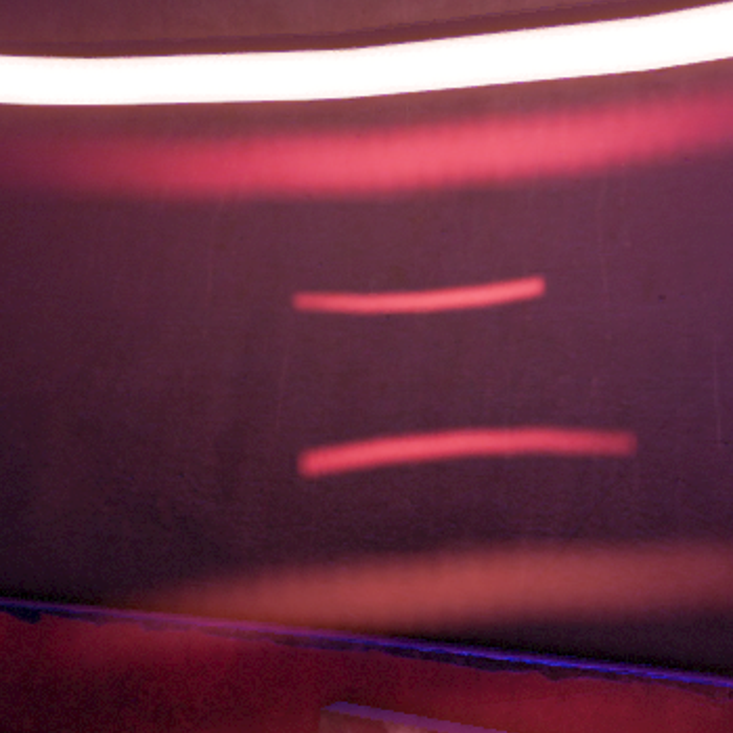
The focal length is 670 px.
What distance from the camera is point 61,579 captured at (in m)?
7.90

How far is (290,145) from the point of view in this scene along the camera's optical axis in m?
8.68

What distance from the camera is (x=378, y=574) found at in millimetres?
6936

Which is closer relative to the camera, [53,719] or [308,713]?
[308,713]

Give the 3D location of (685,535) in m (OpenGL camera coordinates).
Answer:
(3.01, -1.58, -6.00)

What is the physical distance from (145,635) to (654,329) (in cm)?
594

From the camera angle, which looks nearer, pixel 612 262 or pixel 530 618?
pixel 530 618

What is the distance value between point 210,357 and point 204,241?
1.52 metres

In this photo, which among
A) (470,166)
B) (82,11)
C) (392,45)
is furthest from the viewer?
(82,11)

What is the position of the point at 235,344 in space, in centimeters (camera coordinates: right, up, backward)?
(-150, 26, -815)

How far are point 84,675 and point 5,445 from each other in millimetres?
3036

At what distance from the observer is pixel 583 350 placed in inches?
268

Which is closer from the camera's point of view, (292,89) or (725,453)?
(725,453)

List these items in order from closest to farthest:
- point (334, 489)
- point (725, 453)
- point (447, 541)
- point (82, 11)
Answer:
point (725, 453) < point (447, 541) < point (334, 489) < point (82, 11)

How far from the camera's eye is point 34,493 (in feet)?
27.1

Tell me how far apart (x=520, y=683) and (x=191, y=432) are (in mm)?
4491

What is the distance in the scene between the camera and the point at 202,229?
8.68 meters

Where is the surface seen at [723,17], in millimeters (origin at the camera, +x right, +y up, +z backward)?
(4173, 4069, -7370)

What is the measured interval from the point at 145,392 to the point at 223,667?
10.8ft

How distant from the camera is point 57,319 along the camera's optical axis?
8825mm

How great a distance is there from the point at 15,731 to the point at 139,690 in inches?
51.1

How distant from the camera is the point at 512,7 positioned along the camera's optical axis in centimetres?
780

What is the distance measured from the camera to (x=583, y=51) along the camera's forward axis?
26.3 feet
